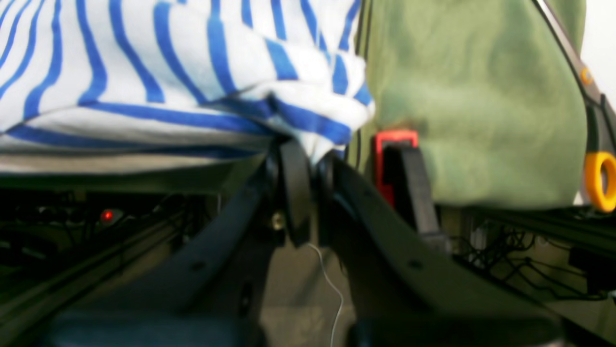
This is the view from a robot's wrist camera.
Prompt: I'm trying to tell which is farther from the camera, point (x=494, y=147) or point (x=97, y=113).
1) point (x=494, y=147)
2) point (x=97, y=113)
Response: 1)

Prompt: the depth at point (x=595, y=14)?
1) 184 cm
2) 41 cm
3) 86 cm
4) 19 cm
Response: 4)

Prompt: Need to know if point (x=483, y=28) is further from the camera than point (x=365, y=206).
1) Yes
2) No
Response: 1)

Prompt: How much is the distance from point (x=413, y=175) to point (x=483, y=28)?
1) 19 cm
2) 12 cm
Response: 2)

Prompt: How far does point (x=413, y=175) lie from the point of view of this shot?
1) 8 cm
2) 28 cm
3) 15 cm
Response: 3)

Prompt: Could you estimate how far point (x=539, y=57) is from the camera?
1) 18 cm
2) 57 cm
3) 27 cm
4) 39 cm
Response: 1)

